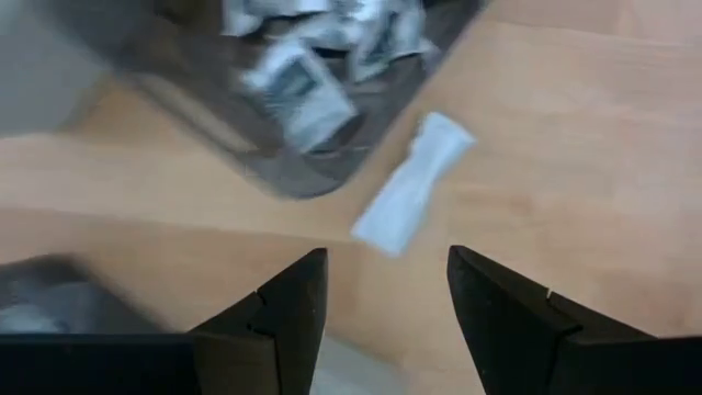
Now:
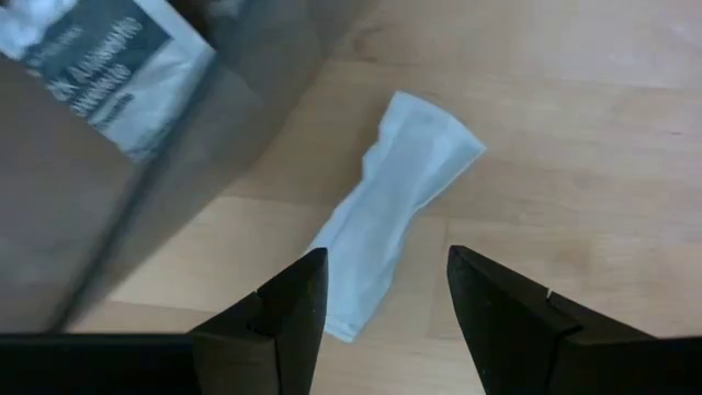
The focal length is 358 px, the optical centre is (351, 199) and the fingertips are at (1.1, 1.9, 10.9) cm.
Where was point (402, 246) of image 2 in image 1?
[428, 196]
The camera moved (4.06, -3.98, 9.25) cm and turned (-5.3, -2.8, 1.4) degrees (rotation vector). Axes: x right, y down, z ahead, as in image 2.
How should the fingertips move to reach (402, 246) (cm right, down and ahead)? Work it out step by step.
Match in image 1: (428, 196)
Lens distortion: small
Corrected for the turn = (428, 196) rotated by (5.3, 2.8, -1.4) degrees = (446, 160)
Shift in y = 160 - 246 = -86 px
Pixels from centre = 160 - 199 = -39 px
Depth = (focal length · move down - pixels from centre · move ahead) / shift = (358 · (-3.98) - (-39) · 9.25) / (-86) = (-1424.84 - (-360.75)) / (-86) = -1064.09 / (-86) = 12.4 cm
Right of the camera = (x - centre x) · depth / focal length = (402 - 351) · 12.4 / 358 = 1.8 cm
Down from the camera = (y - centre y) · depth / focal length = (246 - 199) · 12.4 / 358 = 1.6 cm
Offset = (right, down, depth) - fingertips = (1.8, 1.6, 12.4) - (1.1, 1.9, 10.9) = (0.7, -0.3, 1.5) cm
Between the fingers? maybe
